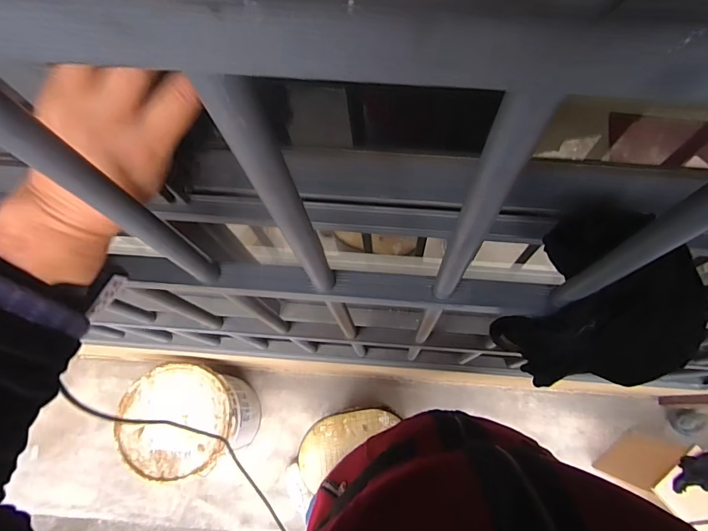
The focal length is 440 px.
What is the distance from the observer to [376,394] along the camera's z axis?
58.09 inches

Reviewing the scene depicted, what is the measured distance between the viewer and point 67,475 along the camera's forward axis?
1.560 metres

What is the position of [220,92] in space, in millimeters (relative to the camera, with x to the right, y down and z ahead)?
(-42, -56, 148)

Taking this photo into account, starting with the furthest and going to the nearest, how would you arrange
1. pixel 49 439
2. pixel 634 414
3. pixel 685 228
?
1. pixel 49 439
2. pixel 634 414
3. pixel 685 228

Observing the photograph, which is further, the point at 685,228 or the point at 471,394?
the point at 471,394

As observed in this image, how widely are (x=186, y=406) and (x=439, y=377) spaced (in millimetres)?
798

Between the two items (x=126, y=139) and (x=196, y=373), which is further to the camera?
(x=196, y=373)

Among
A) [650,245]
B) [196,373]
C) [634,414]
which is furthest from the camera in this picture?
[634,414]

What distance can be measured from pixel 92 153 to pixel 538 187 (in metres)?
0.360

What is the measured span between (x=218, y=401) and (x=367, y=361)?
0.501 metres

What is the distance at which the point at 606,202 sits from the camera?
0.359 metres

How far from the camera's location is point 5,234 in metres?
0.281

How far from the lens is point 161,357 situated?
159.8cm

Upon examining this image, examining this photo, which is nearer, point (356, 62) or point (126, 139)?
point (356, 62)

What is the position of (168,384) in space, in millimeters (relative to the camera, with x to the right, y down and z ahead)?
(-502, 330, 1223)

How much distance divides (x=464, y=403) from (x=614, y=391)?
0.488 m

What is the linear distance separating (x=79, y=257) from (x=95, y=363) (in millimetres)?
1547

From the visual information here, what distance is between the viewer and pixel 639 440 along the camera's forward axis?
4.245 ft

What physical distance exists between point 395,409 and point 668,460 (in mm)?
791

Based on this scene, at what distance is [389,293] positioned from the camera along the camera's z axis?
0.395m

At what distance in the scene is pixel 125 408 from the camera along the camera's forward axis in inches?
47.90

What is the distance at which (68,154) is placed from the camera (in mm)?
229

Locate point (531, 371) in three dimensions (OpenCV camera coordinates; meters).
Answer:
(0.189, 0.112, 0.443)
